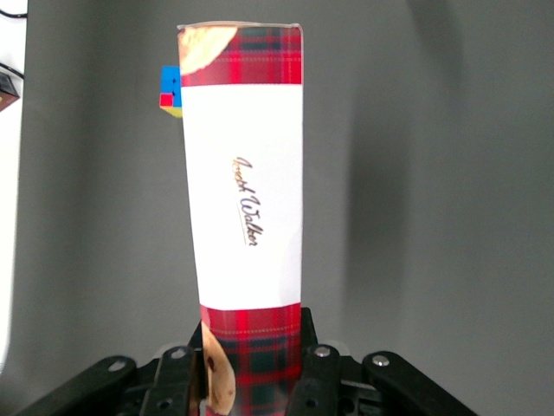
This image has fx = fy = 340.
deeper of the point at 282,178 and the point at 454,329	the point at 454,329
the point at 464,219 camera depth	0.465 meters
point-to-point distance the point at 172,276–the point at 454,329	0.425 meters
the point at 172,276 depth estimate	0.526 meters
